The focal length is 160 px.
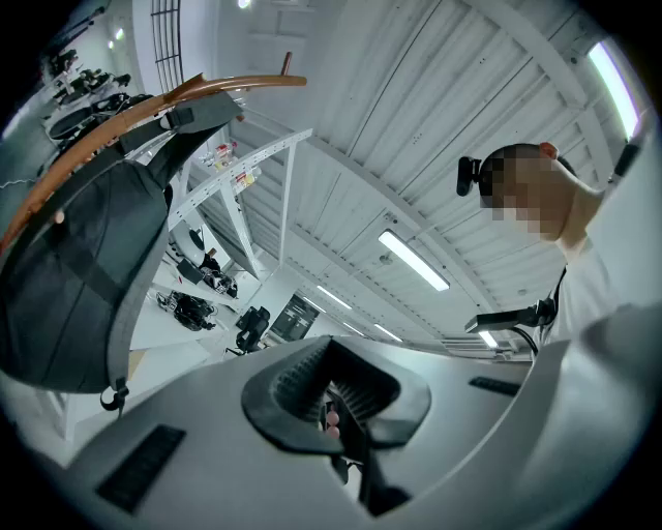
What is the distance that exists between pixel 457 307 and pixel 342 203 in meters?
2.948

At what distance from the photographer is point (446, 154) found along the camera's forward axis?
3.423ft

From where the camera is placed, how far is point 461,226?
4.768ft

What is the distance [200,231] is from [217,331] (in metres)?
3.167

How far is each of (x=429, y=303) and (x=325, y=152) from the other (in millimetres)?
3369

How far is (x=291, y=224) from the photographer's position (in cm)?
323.6

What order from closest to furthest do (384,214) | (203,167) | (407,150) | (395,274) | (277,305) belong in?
(203,167)
(407,150)
(384,214)
(395,274)
(277,305)

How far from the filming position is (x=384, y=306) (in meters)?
4.171

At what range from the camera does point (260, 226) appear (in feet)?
5.624

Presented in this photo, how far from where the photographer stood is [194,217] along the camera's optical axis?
3.005 meters

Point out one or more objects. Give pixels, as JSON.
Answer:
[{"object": "strap", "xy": [191, 112]}]

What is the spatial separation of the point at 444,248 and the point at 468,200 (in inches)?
24.89

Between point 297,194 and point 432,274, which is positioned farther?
point 297,194

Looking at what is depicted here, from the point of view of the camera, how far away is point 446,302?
2628 mm

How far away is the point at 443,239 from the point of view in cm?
168.2

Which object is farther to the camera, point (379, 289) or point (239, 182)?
point (379, 289)

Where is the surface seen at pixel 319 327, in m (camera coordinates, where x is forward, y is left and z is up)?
(6.068, 0.509, -2.665)

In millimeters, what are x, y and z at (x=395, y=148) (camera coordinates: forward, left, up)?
(1259, -624, 1112)
